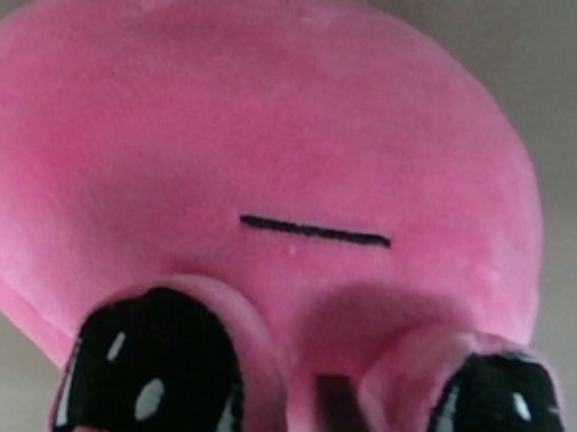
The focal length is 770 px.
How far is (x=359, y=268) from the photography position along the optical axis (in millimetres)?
179

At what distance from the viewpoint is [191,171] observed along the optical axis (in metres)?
0.175

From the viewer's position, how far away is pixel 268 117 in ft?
0.597

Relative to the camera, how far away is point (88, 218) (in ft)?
0.580

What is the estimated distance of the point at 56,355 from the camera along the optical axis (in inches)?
8.11

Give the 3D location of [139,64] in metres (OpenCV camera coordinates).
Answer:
(-0.037, -0.038, 0.186)

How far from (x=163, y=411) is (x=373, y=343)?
55 mm

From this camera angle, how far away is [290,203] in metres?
0.177

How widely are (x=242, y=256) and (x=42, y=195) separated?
52mm

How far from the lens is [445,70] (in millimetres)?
222

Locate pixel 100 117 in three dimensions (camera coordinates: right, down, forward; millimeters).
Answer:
(-46, -24, 181)

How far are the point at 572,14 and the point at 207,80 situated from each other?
0.174 m

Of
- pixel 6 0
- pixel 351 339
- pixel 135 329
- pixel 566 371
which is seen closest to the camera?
pixel 135 329

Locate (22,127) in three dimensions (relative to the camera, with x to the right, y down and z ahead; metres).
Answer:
(-0.068, -0.022, 0.188)

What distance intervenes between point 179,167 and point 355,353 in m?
0.057

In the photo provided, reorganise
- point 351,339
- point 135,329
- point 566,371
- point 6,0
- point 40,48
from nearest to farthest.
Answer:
1. point 135,329
2. point 351,339
3. point 40,48
4. point 6,0
5. point 566,371

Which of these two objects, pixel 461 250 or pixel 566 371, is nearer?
pixel 461 250

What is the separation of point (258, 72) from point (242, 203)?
0.035m

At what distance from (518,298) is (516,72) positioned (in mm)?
140

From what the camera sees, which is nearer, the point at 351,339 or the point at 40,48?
the point at 351,339

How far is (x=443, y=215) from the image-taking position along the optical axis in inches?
7.43

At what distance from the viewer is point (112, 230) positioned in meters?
0.175

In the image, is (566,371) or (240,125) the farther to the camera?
(566,371)
